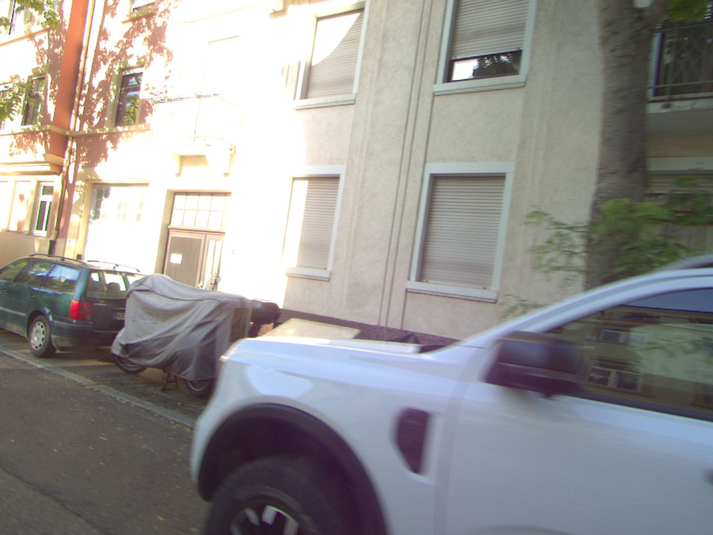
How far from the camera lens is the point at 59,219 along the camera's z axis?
543 inches

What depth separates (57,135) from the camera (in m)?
13.8

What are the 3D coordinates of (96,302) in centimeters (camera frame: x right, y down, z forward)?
(-380, 49, 662)

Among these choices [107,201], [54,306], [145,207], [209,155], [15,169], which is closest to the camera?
[54,306]

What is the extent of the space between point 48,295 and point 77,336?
0.98 metres

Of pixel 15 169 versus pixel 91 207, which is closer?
pixel 91 207

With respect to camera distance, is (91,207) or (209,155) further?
(91,207)

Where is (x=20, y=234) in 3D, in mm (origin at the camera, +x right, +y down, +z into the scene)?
(-11234, -1044, 15159)

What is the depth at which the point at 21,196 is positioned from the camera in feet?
50.6

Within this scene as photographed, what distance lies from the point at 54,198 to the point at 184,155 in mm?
6001

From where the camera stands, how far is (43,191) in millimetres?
14916

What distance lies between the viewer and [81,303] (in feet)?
21.3

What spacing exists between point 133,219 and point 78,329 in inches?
276

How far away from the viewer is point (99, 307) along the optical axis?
6644mm

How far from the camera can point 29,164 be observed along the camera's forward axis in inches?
565

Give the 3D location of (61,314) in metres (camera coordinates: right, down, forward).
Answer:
(-4.28, 0.66, 6.54)

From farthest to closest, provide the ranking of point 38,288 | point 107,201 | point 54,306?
point 107,201
point 38,288
point 54,306

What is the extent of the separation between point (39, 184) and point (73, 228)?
2.91 metres

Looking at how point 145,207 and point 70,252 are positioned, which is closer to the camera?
point 145,207

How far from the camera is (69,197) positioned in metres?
13.7

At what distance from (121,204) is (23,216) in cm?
373

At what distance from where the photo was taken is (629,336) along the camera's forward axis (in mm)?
1547

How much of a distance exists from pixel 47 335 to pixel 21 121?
38.0 feet
